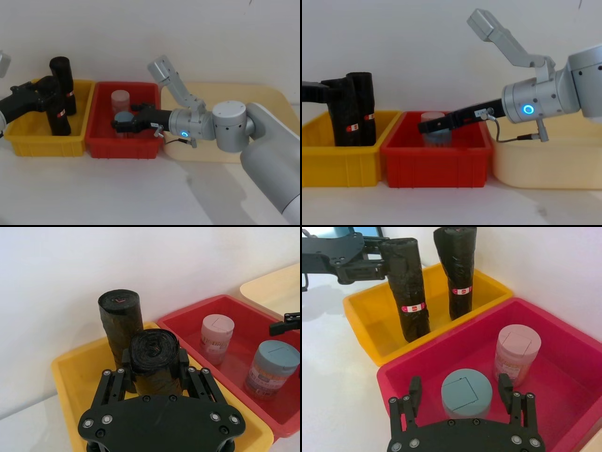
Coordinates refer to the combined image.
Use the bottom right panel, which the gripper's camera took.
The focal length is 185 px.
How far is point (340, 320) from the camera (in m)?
0.378
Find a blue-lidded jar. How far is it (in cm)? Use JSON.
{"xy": [466, 393], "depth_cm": 17.2}
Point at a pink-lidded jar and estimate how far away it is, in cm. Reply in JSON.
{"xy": [516, 352], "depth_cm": 20.5}
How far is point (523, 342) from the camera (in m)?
0.212
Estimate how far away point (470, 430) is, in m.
0.106
